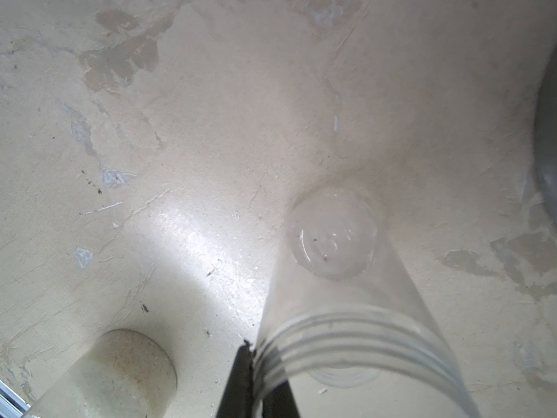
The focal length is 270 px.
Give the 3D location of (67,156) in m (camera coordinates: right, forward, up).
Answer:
(-0.159, 0.194, 0.036)

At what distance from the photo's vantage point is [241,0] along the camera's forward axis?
0.164 m

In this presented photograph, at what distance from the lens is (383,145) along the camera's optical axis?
6.94 inches

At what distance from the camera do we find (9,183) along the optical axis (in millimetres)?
203

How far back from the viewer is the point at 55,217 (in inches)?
8.11

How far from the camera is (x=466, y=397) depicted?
209mm

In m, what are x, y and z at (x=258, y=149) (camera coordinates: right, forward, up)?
(-0.014, 0.183, 0.037)

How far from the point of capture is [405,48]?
164mm

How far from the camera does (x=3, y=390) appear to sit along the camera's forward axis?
257 mm

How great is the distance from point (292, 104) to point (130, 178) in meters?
0.125

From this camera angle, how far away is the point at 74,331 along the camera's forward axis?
9.05 inches

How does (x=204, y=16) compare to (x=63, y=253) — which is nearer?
(x=204, y=16)

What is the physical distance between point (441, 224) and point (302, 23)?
0.144 metres

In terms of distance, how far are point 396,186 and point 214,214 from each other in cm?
12.2

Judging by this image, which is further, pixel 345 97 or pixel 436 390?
pixel 436 390

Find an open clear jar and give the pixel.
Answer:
(356,318)

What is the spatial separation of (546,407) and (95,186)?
35.4cm

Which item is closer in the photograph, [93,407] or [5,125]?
[93,407]
